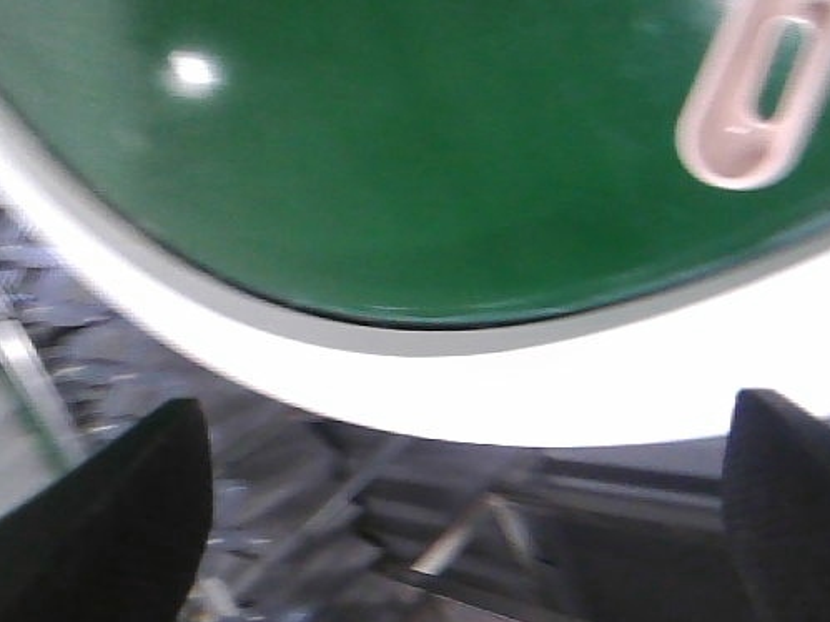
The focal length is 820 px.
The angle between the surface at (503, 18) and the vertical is 90 degrees.
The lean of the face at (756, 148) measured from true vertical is 52 degrees.
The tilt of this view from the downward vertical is 55 degrees.
